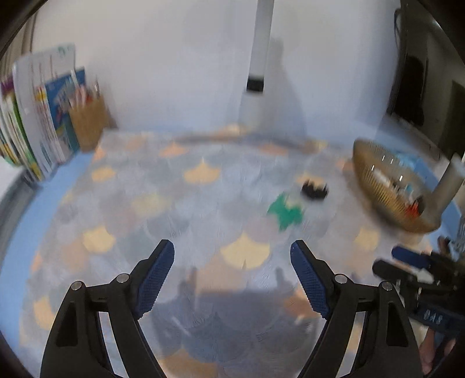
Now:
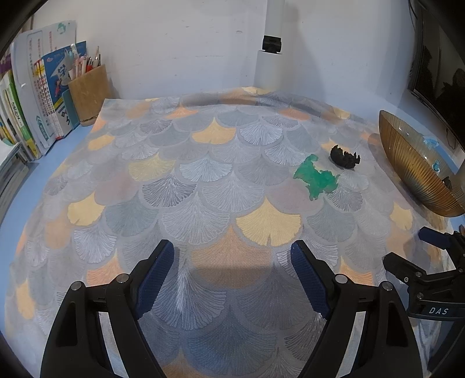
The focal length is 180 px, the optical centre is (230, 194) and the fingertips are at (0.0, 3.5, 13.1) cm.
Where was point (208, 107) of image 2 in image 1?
[198, 146]
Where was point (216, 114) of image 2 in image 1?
[205, 153]
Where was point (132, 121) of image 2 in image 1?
[130, 155]
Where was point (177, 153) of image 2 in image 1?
[172, 191]
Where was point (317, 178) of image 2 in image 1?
[287, 212]
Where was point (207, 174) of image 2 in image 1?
[197, 210]
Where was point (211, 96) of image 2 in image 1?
[199, 135]
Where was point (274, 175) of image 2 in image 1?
[251, 211]
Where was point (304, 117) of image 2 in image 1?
[282, 152]
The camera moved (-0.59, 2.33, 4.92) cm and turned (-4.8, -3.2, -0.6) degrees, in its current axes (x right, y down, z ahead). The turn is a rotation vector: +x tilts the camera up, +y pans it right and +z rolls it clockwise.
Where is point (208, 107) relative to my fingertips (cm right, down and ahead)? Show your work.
In image 1: (198, 146)
Lens distortion: too large to triangulate
Depth ≈ 26.4 cm
Right of the camera ≈ -3.5 cm
Down from the camera ≈ -14.0 cm
Offset = (right, down, depth) - fingertips = (-3.5, -14.0, 26.4) - (0.0, 3.5, 13.1) = (-3.5, -17.5, 13.3) cm
Between the fingers? no
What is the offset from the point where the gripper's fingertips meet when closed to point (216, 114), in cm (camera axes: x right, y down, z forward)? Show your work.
In image 1: (205, 153)
Lens distortion: too large to triangulate
Depth ≈ 25.1 cm
Right of the camera ≈ -2.0 cm
Down from the camera ≈ -12.1 cm
Offset = (right, down, depth) - fingertips = (-2.0, -12.1, 25.1) - (0.0, 3.5, 13.1) = (-2.0, -15.6, 12.0) cm
Between the fingers? no
